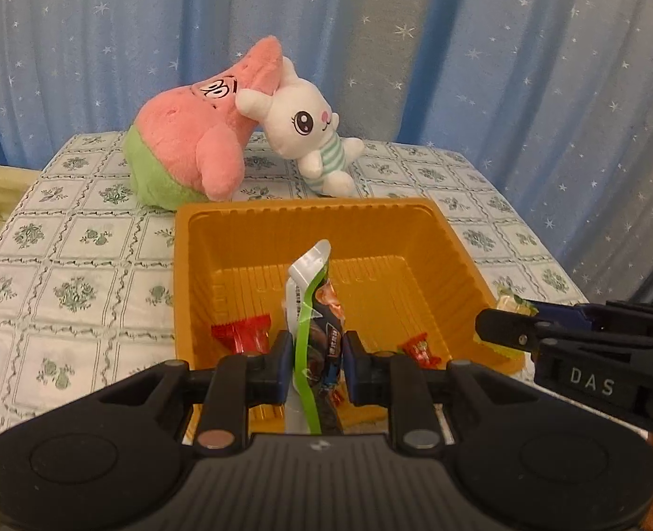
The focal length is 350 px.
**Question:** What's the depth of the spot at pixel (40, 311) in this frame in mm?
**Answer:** 257 millimetres

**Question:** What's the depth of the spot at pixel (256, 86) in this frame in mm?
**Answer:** 368 millimetres

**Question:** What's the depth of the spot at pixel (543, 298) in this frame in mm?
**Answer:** 407 millimetres

